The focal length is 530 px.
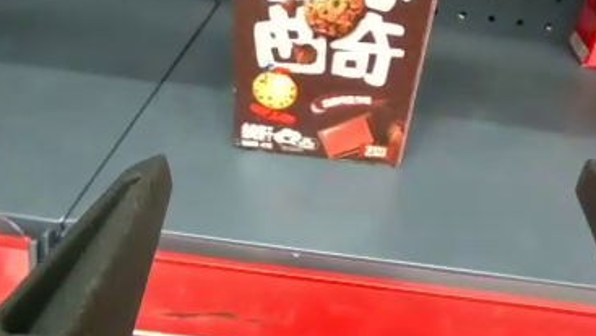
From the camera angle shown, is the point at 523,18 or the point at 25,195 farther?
the point at 523,18

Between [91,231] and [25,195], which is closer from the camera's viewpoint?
[91,231]

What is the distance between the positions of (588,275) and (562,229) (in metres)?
0.027

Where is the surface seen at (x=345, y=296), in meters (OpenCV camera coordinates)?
(0.019, 0.050, 0.203)

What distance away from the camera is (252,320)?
211mm

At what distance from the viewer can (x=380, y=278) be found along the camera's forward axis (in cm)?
20.5

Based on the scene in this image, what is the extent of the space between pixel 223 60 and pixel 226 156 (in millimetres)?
106

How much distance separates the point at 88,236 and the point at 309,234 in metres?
0.129

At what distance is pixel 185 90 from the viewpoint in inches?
12.15

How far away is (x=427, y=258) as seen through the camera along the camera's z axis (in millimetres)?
206

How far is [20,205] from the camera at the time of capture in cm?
23.2

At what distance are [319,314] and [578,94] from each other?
230mm

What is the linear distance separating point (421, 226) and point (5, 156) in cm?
19.5

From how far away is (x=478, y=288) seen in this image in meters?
0.201

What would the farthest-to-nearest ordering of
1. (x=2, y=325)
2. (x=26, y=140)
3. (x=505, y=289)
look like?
(x=26, y=140)
(x=505, y=289)
(x=2, y=325)

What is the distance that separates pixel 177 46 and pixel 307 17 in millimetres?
159

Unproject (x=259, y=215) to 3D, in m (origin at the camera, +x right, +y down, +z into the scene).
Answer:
(-0.016, 0.020, 0.225)

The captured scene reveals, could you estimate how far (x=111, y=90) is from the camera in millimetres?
309

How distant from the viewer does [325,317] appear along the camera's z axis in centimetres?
20.7

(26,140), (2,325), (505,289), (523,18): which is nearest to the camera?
(2,325)

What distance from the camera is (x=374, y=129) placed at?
0.243 metres

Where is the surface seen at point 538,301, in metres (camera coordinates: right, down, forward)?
(0.093, 0.052, 0.196)
